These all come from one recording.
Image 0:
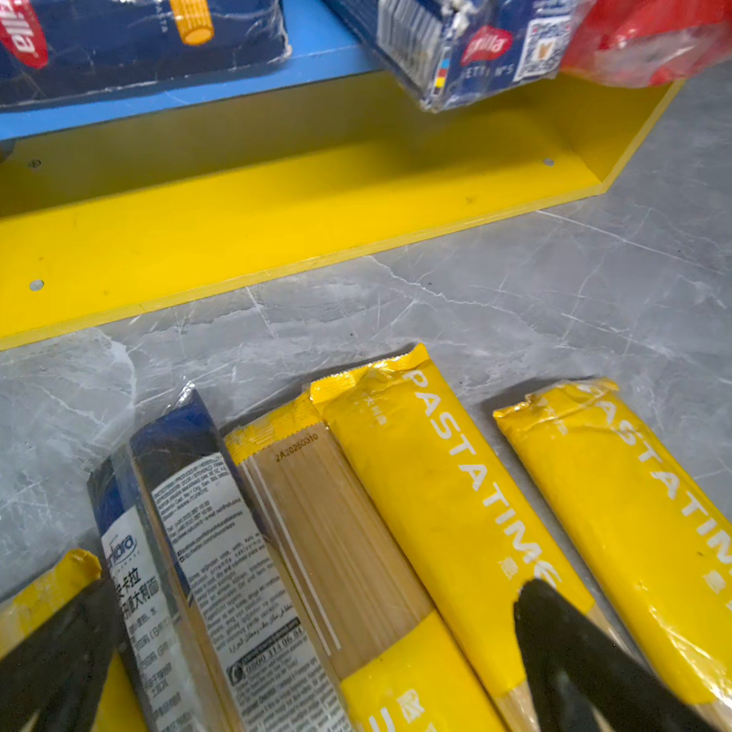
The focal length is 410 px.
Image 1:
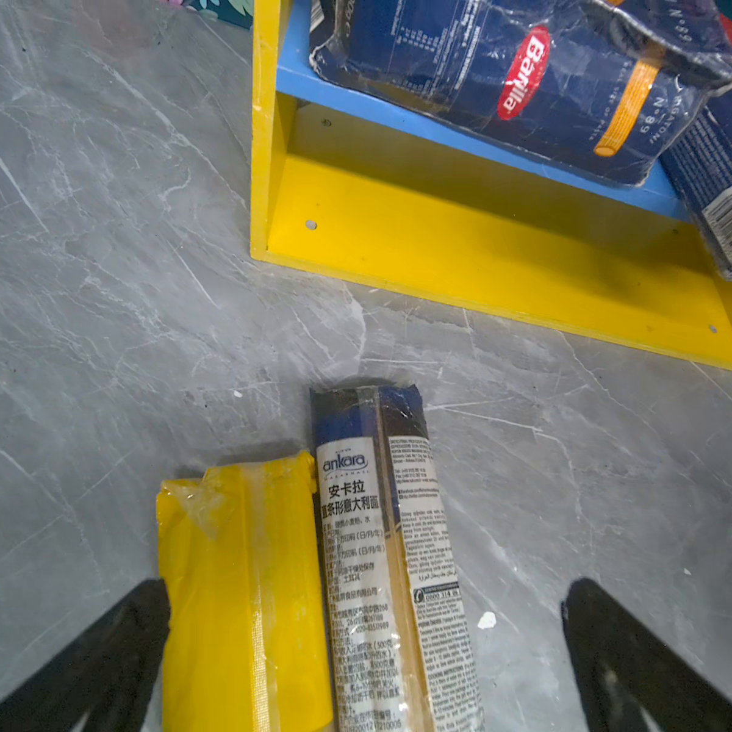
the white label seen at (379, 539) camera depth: 0.232 metres.
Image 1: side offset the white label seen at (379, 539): Right: 0.007 metres.
